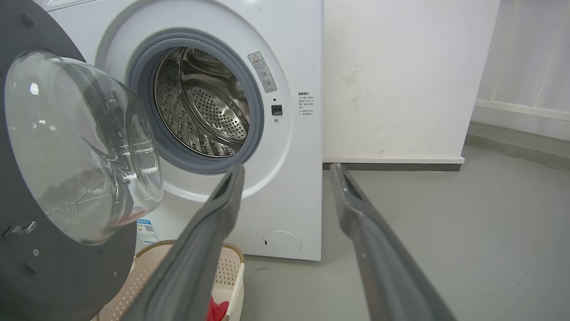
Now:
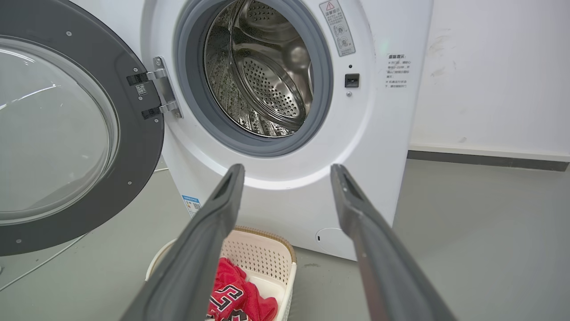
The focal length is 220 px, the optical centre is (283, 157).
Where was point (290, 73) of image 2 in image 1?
[235, 100]
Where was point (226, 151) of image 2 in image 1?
[178, 172]
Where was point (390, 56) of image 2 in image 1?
[299, 93]
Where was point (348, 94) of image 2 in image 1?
[275, 120]
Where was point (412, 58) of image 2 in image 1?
[314, 94]
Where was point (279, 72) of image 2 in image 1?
[226, 100]
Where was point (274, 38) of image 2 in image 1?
[220, 71]
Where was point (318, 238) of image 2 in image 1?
[265, 242]
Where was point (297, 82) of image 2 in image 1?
[242, 108]
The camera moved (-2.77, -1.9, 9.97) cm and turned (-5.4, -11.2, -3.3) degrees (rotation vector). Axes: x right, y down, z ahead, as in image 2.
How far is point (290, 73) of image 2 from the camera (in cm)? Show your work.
In image 1: (235, 100)
Lens distortion: small
Without the rotation = (235, 100) rotated by (5.4, 11.2, 3.3) degrees = (282, 77)
Shift in x = 282 - 290 = -8 px, too small to triangulate
Estimated depth: about 77.0 cm
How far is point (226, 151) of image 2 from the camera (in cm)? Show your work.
In image 1: (178, 172)
Lens distortion: small
Without the rotation = (178, 172) rotated by (5.4, 11.2, 3.3) degrees = (227, 146)
Shift in y = 146 - 151 = -5 px, too small to triangulate
Estimated depth: about 54.9 cm
